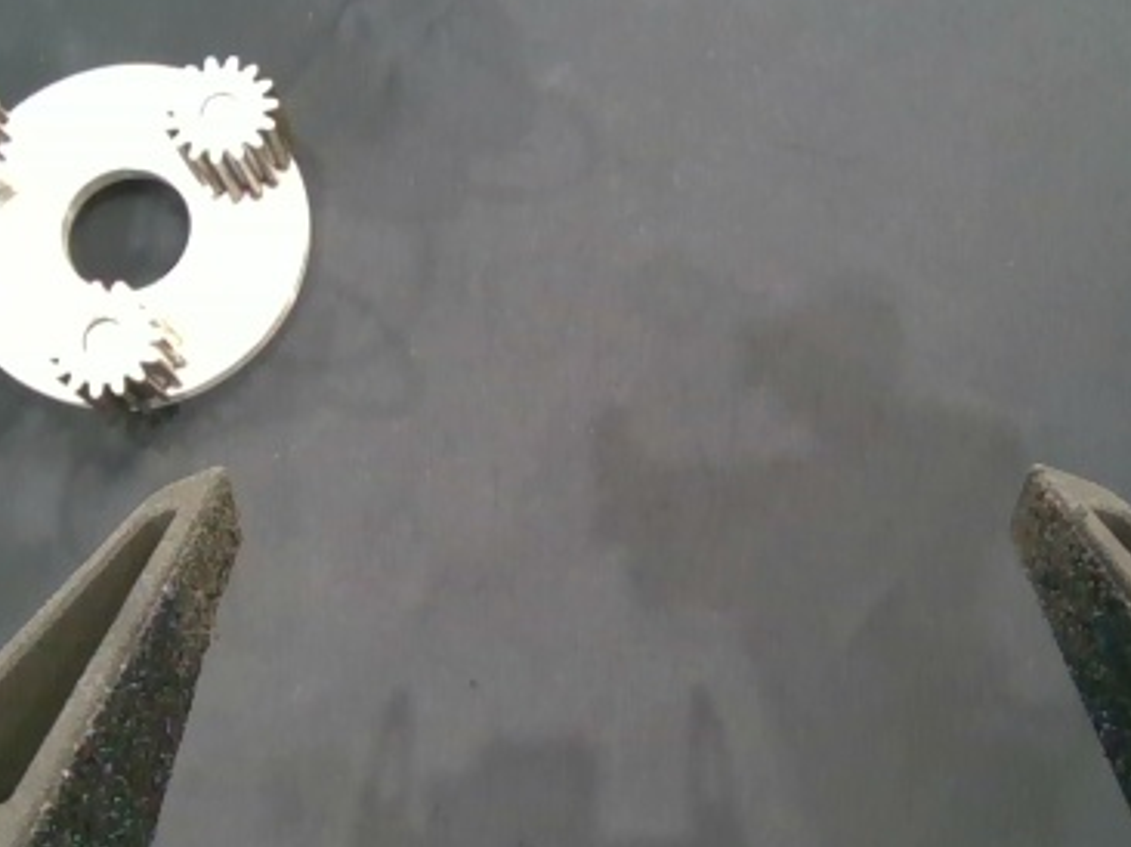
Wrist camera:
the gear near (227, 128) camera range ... 37 cm
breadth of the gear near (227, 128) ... 4 cm
